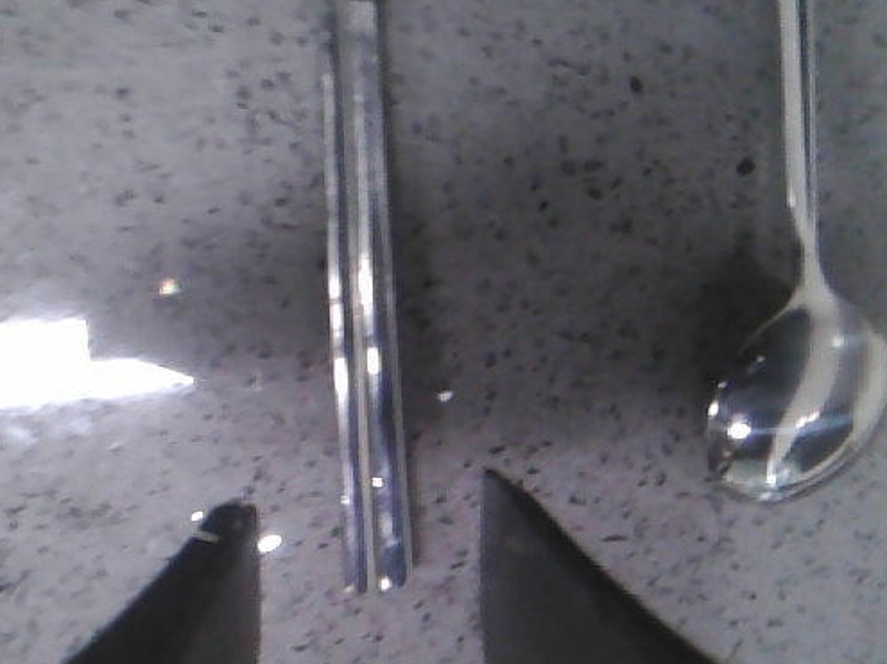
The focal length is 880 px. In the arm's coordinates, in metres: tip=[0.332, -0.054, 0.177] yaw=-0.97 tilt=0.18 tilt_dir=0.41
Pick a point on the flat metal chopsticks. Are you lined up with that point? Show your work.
Flat metal chopsticks: pixel (368, 292)
Where the gripper would land: (366, 430)
Gap right in the picture ~ 0.001 m
Gap up in the picture ~ 0.028 m
Picture right, in the arm's axes = (cos(yaw), sin(yaw)) = (cos(-0.97), sin(-0.97)) = (0.565, -0.825)
Picture up, in the arm's axes = (-sin(yaw), cos(yaw)) = (0.825, 0.565)
Move = gap right * picture right + gap up * picture up = 0.001 * (0.565, -0.825) + 0.028 * (0.825, 0.565) = (0.024, 0.015) m
Goal = tip + move = (0.332, -0.054) + (0.024, 0.015) = (0.356, -0.039) m
Distance to move = sqrt(0.024**2 + 0.015**2) = 0.028 m
Lined up (within 0.02 m)? 0.028 >= 0.02, so no
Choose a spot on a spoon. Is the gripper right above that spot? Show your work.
Spoon: pixel (798, 385)
Where the gripper would land: (366, 430)
Gap right in the picture ~ 0.084 m
Gap up in the picture ~ 0.008 m
Picture right, in the arm's axes = (cos(yaw), sin(yaw)) = (cos(-0.97), sin(-0.97)) = (0.565, -0.825)
Picture up, in the arm's axes = (-sin(yaw), cos(yaw)) = (0.825, 0.565)
Move = gap right * picture right + gap up * picture up = 0.084 * (0.565, -0.825) + 0.008 * (0.825, 0.565) = (0.054, -0.065) m
Goal = tip + move = (0.332, -0.054) + (0.054, -0.065) = (0.386, -0.119) m
Distance to move = sqrt(0.054**2 + (-0.065)**2) = 0.085 m
Lined up (within 0.02 m)? 0.085 >= 0.02, so no
